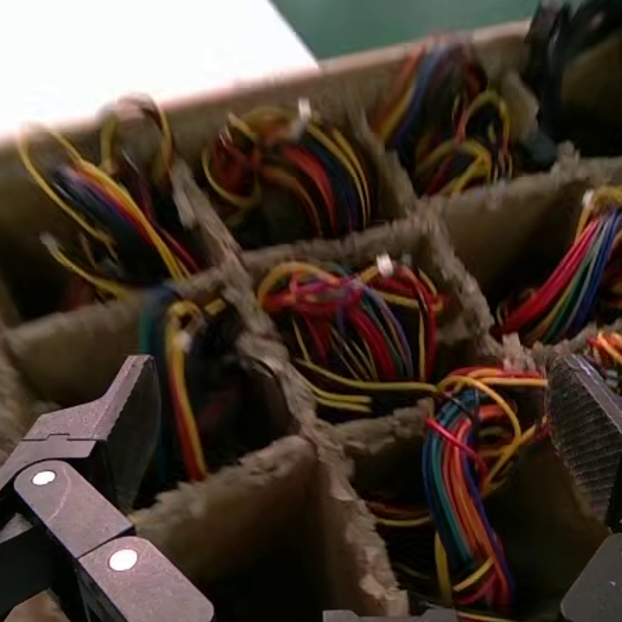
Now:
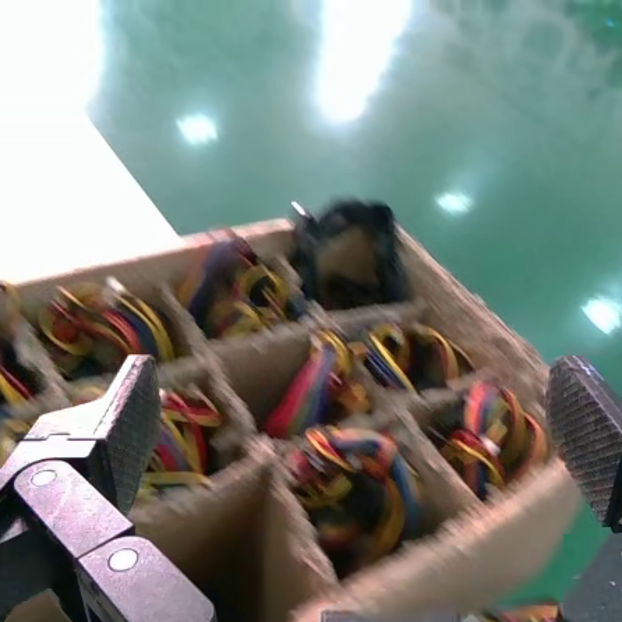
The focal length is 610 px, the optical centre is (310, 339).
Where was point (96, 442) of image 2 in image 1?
on the gripper
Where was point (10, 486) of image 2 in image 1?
on the gripper
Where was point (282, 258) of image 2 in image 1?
[515, 78]
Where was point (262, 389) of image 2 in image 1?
[491, 266]
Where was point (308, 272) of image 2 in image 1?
[550, 99]
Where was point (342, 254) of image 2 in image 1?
[592, 74]
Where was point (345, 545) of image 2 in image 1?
hidden
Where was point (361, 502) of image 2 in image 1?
out of view
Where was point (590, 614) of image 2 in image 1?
on the gripper
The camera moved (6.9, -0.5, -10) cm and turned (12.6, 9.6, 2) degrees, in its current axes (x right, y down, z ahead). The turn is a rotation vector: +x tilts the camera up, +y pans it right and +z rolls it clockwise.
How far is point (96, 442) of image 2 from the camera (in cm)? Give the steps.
Same point in image 1: it moves with the camera, so can't triangulate
Depth by eye ≈ 11.3 cm
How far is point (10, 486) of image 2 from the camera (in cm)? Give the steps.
Same point in image 1: it moves with the camera, so can't triangulate
Depth by eye ≈ 10.1 cm
